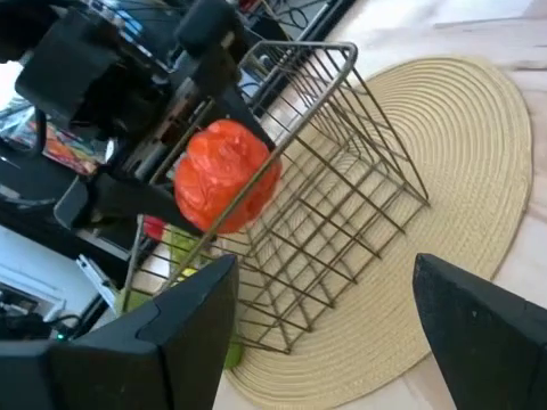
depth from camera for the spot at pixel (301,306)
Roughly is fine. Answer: 12 inches
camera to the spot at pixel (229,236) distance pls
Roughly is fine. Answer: 20 inches
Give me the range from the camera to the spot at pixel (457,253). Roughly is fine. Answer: 9 inches
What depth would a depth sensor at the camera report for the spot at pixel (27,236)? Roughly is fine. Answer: 29 inches
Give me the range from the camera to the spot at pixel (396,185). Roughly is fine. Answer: 12 inches
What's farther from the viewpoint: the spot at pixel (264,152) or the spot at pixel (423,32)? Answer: the spot at pixel (423,32)
